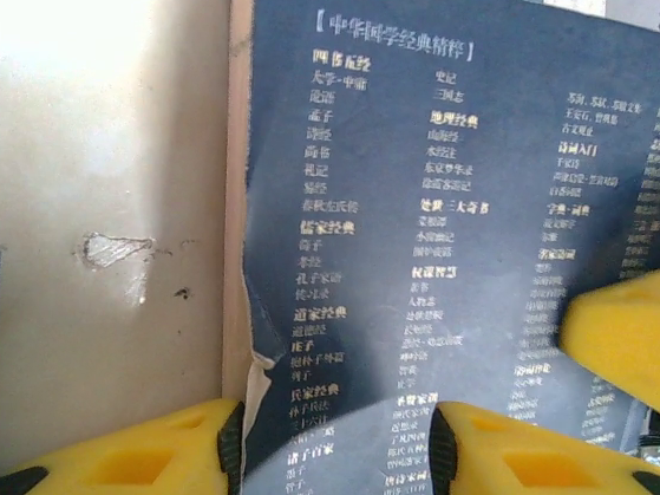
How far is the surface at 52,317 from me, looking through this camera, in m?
0.071

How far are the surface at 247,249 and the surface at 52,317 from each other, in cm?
3.2

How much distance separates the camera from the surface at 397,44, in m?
0.085

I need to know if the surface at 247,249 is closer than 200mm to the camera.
yep

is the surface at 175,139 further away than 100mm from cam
nope

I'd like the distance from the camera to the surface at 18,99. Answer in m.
0.065

